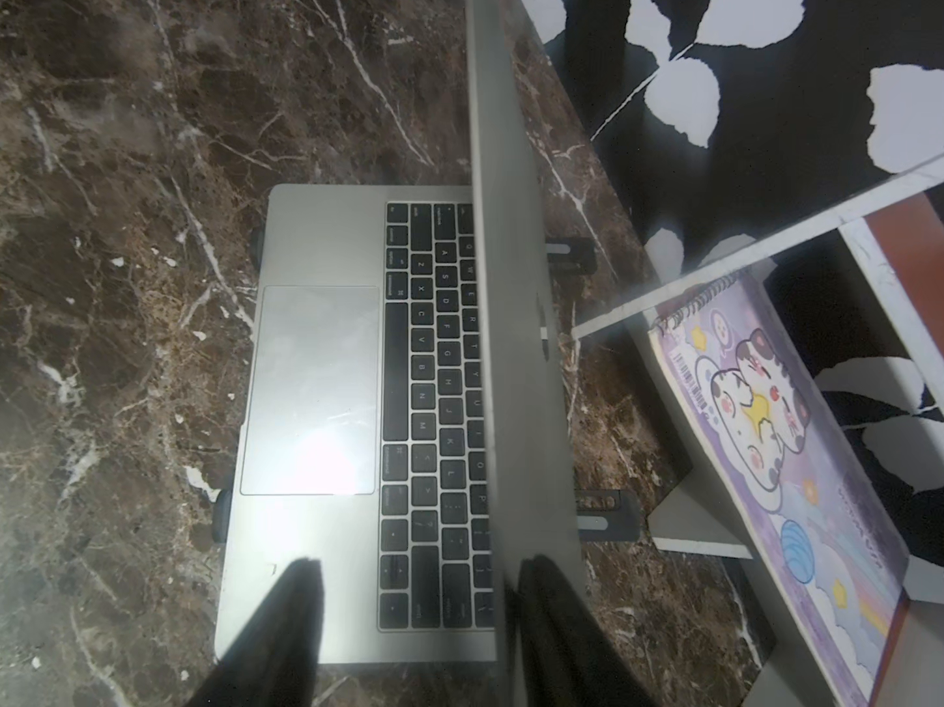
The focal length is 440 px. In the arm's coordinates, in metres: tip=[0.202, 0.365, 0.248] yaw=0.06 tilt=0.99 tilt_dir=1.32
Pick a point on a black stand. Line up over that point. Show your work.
Black stand: at (600, 513)
Where the gripper would land: (271, 562)
Error right in the image ≈ 0.176 m
Error up in the image ≈ 0.026 m
Image right, in the arm's axes = (cos(yaw), sin(yaw)) = (cos(0.06), sin(0.06)) = (0.998, 0.060)
Image up, in the arm's axes = (-sin(yaw), cos(yaw)) = (-0.060, 0.998)
Move = error right × image right + error up × image up = 0.176 × (0.998, 0.060) + 0.026 × (-0.060, 0.998) = (0.174, 0.037) m
Goal = tip + move = (0.202, 0.365) + (0.174, 0.037) = (0.376, 0.402) m
Length of the move = √(0.174² + 0.037²) = 0.178 m
Lined up to begin with (within 0.02 m)? 0.178 ≥ 0.02, so no
